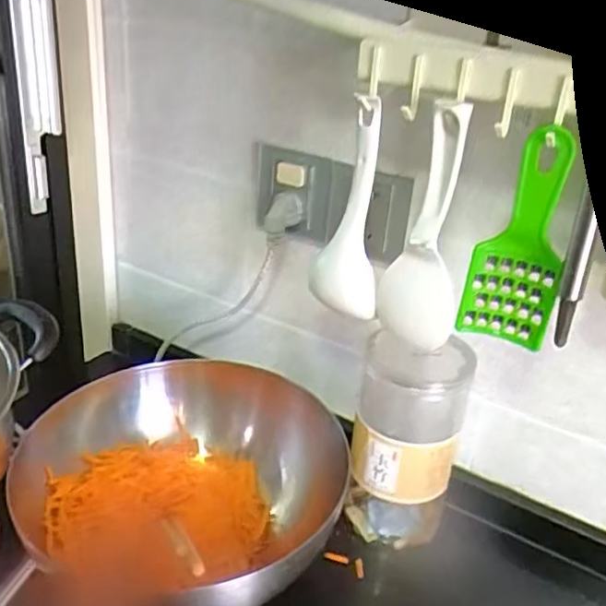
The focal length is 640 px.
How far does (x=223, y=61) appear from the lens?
635 mm

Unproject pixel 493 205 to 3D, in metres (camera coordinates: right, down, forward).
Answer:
(0.168, -0.086, 0.564)

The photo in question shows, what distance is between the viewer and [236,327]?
2.542ft

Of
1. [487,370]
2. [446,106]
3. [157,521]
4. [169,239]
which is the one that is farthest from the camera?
[169,239]

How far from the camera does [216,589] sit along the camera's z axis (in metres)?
0.426

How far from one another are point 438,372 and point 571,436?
0.149 meters

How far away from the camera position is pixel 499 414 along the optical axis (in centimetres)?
62.6

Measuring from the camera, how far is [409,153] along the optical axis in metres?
0.558

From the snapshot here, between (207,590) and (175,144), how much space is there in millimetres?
495

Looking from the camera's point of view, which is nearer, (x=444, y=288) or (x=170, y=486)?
(x=444, y=288)

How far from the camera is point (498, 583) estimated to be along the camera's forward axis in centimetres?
69.2

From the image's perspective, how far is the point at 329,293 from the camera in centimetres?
56.2

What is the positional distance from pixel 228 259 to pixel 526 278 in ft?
1.241

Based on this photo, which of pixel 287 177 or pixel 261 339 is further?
pixel 261 339

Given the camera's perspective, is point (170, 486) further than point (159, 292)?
No

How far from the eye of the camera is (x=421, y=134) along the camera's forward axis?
539mm

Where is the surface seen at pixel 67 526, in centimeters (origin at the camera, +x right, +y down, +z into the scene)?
(-20.0, 19.0, 54.4)

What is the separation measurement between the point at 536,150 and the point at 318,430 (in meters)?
0.273

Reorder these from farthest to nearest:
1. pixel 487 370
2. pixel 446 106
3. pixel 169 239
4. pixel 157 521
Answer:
1. pixel 169 239
2. pixel 487 370
3. pixel 157 521
4. pixel 446 106

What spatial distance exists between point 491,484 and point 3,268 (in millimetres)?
861

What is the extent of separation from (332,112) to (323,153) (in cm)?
4.2

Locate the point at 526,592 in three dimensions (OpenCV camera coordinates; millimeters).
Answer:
(238, 309, 684)

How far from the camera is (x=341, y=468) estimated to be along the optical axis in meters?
0.541
